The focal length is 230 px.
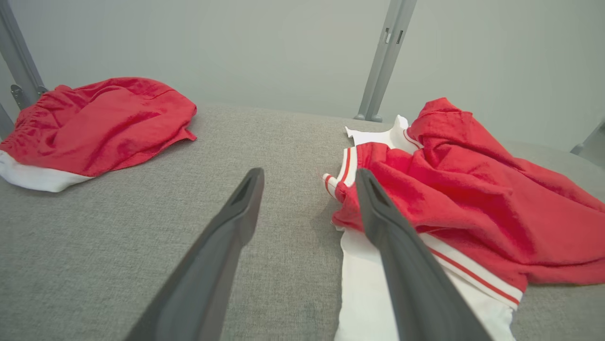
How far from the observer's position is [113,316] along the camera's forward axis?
13.4 centimetres

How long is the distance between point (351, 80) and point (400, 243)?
71.0 centimetres

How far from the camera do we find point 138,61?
59.2 centimetres

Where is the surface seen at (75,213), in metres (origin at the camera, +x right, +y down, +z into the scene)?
(-0.188, 0.042, 0.182)

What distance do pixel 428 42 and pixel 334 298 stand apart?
68.8 centimetres

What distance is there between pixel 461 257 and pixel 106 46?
2.672 feet

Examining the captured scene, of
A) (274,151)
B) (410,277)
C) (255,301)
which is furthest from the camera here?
(274,151)

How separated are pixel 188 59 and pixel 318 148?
0.52 meters

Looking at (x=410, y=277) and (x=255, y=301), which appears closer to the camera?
(x=410, y=277)

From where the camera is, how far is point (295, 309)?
0.502 feet

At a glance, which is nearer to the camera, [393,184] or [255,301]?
[255,301]

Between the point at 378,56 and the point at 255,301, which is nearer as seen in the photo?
the point at 255,301

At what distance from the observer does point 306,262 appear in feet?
0.59

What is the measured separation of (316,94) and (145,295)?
0.67m

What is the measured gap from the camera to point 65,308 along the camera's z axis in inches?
5.20

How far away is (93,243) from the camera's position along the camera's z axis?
0.543ft

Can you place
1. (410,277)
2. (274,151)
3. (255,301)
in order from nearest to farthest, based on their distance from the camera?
1. (410,277)
2. (255,301)
3. (274,151)

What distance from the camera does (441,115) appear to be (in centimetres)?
25.2

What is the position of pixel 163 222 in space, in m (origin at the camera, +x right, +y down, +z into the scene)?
(-0.115, 0.049, 0.187)

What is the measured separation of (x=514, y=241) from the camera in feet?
0.60

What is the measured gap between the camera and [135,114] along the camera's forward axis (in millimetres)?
267

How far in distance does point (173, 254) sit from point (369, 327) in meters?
0.15

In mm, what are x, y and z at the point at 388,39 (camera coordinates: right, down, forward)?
(234, -339, 627)
